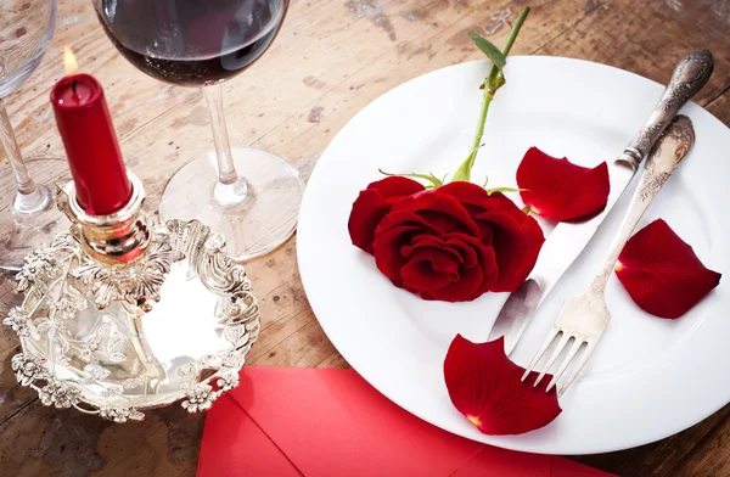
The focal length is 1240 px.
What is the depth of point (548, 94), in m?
0.732
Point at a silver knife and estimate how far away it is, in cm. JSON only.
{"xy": [621, 180], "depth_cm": 69.4}
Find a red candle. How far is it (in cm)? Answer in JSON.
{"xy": [90, 145], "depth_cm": 52.0}
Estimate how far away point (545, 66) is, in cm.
74.0
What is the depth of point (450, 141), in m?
0.717
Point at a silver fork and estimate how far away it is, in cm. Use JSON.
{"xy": [593, 301], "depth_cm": 64.6}
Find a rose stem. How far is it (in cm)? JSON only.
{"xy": [488, 97], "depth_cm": 71.2}
